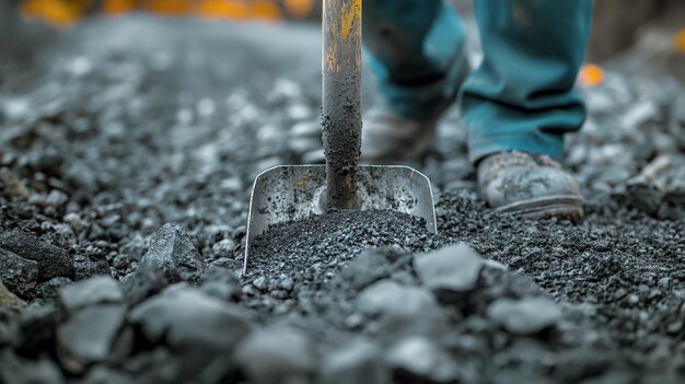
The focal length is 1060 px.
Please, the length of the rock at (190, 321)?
0.10 m.
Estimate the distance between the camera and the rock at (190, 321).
I'd say 0.91 m.
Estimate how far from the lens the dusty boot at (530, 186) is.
Roughly 1.37 m from the viewpoint.
